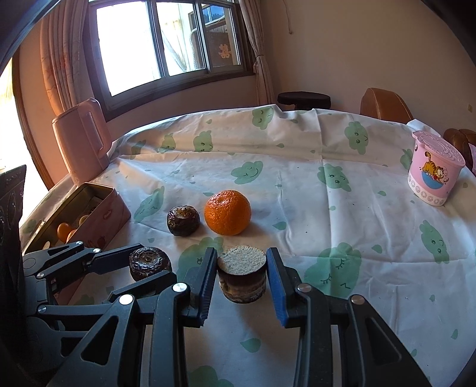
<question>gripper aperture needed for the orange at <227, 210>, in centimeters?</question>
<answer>Approx. 4.5 centimeters.</answer>
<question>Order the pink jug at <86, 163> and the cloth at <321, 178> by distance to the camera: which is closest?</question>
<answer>The cloth.</answer>
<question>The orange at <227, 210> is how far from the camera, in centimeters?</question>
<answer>Approx. 16.5 centimeters.</answer>
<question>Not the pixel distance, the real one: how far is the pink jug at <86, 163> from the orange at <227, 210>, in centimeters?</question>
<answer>Approx. 45.5 centimeters.</answer>
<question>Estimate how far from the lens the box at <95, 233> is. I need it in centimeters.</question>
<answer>Approx. 17.3 centimeters.</answer>
